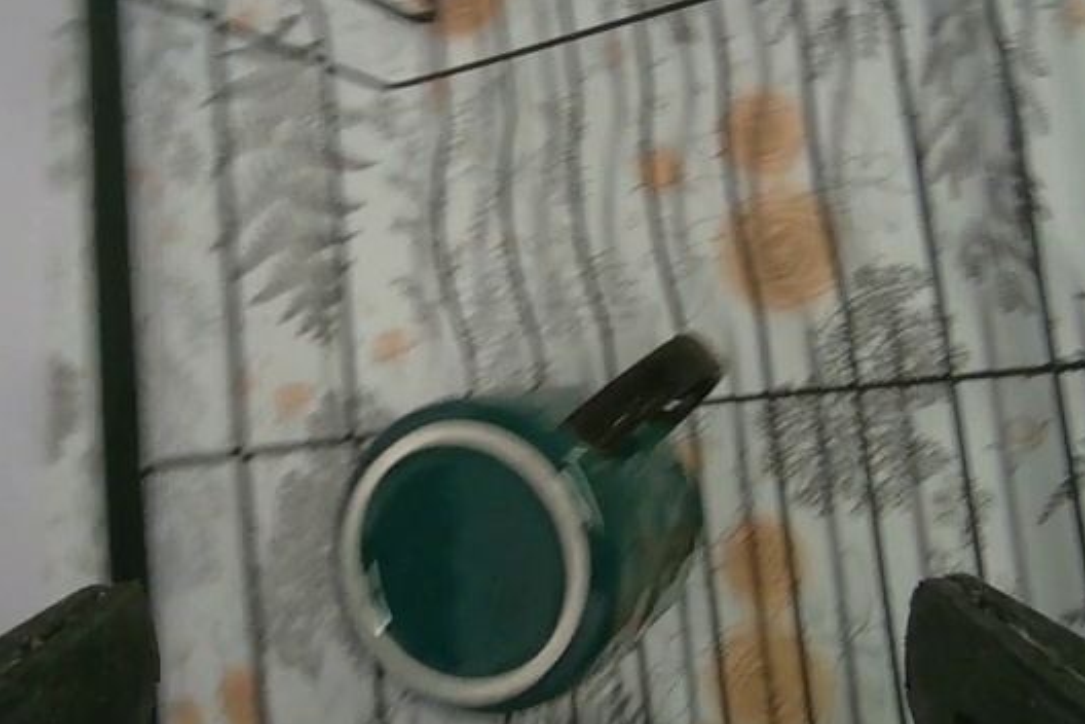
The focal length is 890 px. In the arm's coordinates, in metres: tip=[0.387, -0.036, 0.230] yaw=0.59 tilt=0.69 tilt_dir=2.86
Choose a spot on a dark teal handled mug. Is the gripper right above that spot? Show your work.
Dark teal handled mug: at (498, 550)
Spot straight below the gripper: (849, 455)
Error right in the image ≈ -0.068 m
Error up in the image ≈ -0.016 m
Image right, in the arm's axes = (cos(yaw), sin(yaw)) = (cos(0.59), sin(0.59)) = (0.831, 0.556)
Image up, in the arm's axes = (-sin(yaw), cos(yaw)) = (-0.556, 0.831)
Move = error right · image right + error up · image up = -0.068 · (0.831, 0.556) + (-0.016) · (-0.556, 0.831) = (-0.048, -0.051) m
Goal = tip + move = (0.387, -0.036) + (-0.048, -0.051) = (0.339, -0.087) m
Length of the move = √((-0.048)² + (-0.051)²) = 0.070 m
Lined up (within 0.02 m)? 0.070 ≥ 0.02, so no
